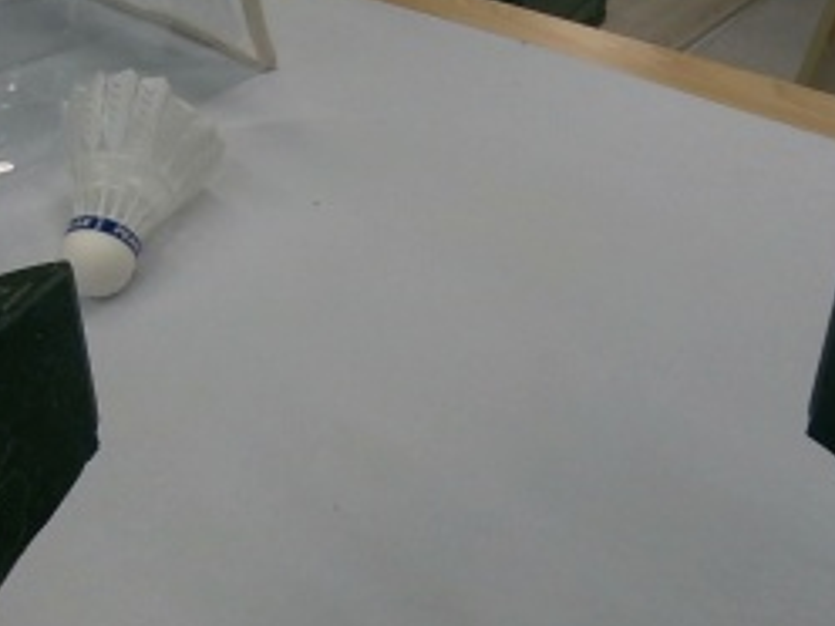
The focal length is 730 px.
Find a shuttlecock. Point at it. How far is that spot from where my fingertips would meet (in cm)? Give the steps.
Where the fingertips would meet: at (456, 355), depth ≈ 11.2 cm
Shuttlecock: at (122, 176), depth ≈ 26.4 cm
Forward = object depth - fingertip depth = 26.4 - 11.2 = 15.2 cm
Right of the fingertips ≈ -10.8 cm
Down from the fingertips ≈ -5.3 cm
Distance = √(forward² + right² + down²) = √(15.2² + (-10.8)² + (-5.3)²) = 19.4 cm
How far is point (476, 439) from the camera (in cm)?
21.9
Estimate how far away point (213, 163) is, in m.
0.297
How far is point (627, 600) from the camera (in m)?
0.183
